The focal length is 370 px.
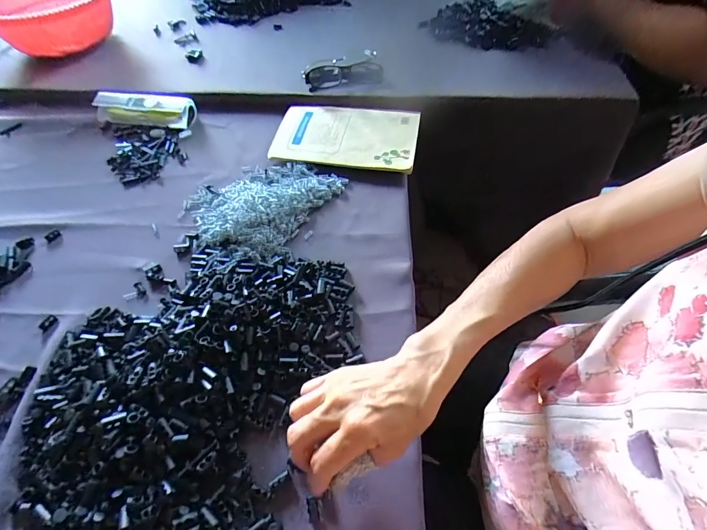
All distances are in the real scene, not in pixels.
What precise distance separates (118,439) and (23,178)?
1.565 ft

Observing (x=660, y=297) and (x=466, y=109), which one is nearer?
(x=660, y=297)

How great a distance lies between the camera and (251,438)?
12.70 inches

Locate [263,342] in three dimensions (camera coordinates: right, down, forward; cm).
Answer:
(-8.8, 7.6, 35.9)

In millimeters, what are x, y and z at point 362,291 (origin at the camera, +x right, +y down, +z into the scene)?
(10, 30, 413)

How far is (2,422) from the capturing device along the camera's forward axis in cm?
34.4

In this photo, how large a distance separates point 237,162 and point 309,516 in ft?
1.492

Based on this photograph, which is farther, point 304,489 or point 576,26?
point 576,26

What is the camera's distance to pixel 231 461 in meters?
0.311

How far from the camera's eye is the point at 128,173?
533 mm

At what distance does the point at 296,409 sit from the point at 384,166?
0.349 m

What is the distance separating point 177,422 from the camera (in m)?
0.311

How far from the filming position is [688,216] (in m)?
0.267

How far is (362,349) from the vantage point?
36.9 centimetres

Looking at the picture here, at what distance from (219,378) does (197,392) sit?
0.070 ft

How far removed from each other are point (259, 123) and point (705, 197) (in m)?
0.553

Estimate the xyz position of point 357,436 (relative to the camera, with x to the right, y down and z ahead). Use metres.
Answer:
(0.003, 0.116, 0.247)

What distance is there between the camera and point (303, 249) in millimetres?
447

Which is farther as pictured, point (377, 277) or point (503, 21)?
point (503, 21)

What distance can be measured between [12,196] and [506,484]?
0.717 meters

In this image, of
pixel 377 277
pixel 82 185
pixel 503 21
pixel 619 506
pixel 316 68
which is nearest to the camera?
pixel 619 506

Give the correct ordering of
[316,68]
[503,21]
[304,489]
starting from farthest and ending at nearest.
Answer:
[503,21]
[316,68]
[304,489]

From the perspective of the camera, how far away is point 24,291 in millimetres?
428
